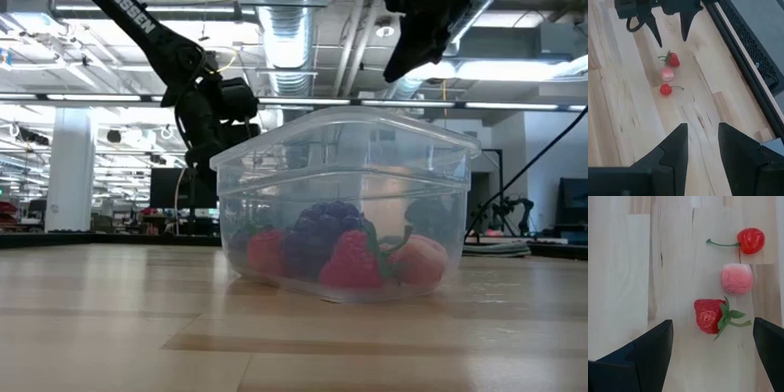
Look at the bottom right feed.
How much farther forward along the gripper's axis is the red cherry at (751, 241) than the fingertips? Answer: Close to 7.2 cm.
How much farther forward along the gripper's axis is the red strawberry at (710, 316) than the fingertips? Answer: Close to 3.4 cm.
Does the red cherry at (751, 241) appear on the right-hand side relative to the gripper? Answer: yes
